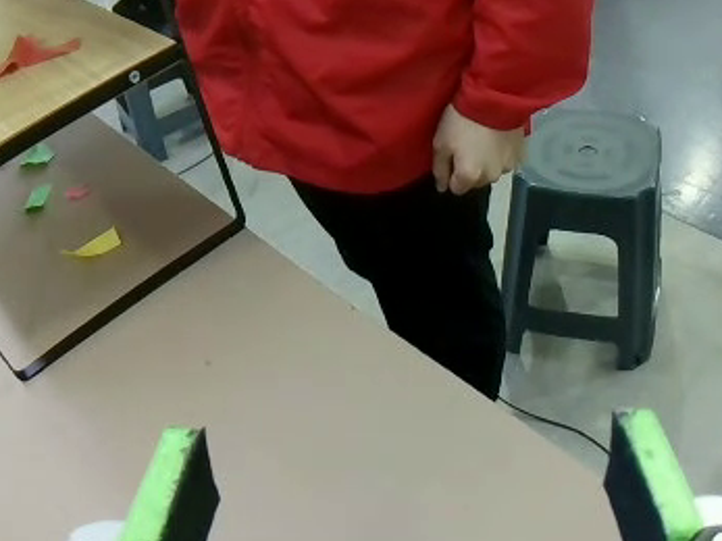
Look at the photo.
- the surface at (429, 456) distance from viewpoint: 0.41 meters
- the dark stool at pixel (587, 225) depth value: 1.27 meters
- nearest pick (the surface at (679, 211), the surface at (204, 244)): The surface at (204, 244)
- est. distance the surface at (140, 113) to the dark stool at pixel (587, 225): 1.48 meters
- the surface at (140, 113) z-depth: 2.20 meters
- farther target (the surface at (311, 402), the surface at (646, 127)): The surface at (646, 127)
